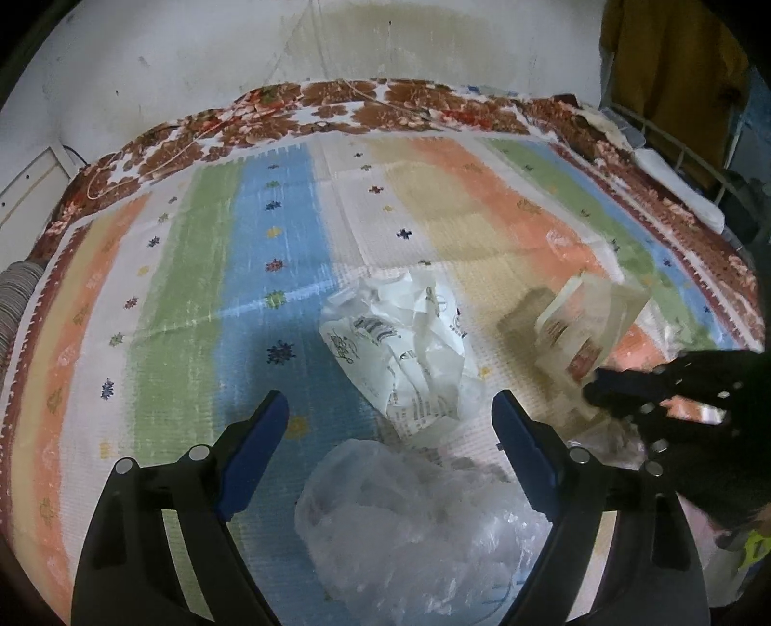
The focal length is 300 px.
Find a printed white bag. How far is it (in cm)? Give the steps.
Position in the image: (410, 347)
Opposite edges: (345, 374), (459, 330)
Span in pixels = sqrt((459 - 345)^2 + (374 - 330)^2) = 122 px
Physical span ≈ 8.1 cm
Distance from the camera = focal length * physical span / span in pixels = 300 * 8.1 / 122 = 19.9 cm
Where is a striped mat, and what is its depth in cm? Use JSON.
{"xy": [193, 270], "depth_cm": 28.0}
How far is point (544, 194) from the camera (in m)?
0.43
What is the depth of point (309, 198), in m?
0.37
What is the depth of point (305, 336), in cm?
23.4
